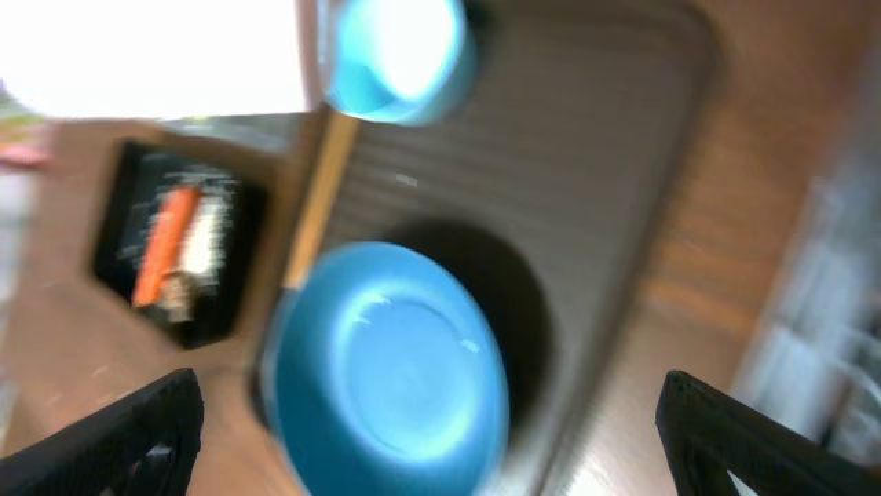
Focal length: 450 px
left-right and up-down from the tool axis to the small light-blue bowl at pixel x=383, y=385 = 4 centimetres left, 18 centimetres down.
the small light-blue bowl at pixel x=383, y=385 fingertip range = 28 centimetres.
